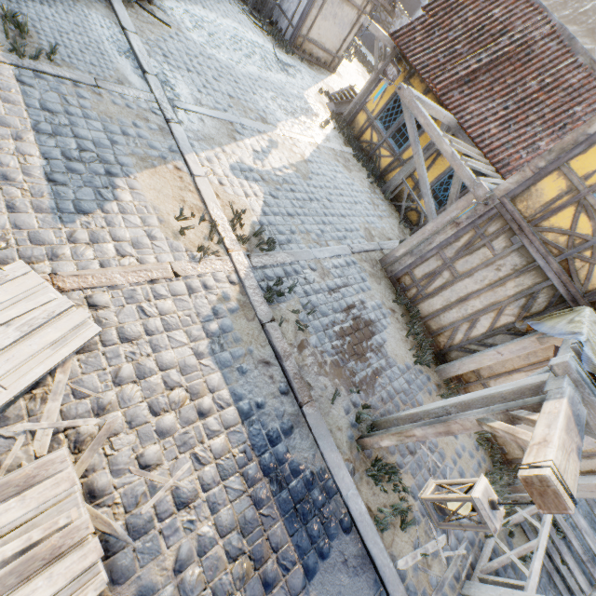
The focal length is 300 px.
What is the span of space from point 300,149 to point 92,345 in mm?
7617

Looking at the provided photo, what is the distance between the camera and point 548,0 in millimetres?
61500

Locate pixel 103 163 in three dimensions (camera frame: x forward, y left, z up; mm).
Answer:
(4770, 3108, 2154)

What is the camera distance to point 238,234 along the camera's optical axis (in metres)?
5.69

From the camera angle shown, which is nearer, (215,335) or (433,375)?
(215,335)

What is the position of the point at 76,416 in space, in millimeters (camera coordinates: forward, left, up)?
(3107, 2306, -1238)

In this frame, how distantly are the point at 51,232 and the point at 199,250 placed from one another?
1.90m

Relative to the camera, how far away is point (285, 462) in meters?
4.09

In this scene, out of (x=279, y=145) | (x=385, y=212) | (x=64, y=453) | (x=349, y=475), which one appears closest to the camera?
(x=64, y=453)

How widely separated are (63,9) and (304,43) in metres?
9.48

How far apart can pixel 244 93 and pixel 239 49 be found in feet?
8.64

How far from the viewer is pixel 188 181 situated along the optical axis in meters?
5.62

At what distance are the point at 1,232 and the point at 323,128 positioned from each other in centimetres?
973

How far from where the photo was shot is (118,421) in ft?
10.8

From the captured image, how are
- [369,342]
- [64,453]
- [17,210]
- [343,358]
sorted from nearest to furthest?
[64,453] < [17,210] < [343,358] < [369,342]

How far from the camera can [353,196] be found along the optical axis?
9.24 metres

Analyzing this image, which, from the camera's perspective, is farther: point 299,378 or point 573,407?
point 299,378

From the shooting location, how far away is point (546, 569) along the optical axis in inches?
234

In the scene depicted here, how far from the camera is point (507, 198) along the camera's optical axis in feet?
19.2

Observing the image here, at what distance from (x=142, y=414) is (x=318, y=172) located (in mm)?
7620

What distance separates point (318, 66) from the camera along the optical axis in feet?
45.0

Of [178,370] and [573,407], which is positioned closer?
[573,407]

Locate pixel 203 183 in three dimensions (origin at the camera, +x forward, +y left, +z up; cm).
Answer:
(573, 182, 219)
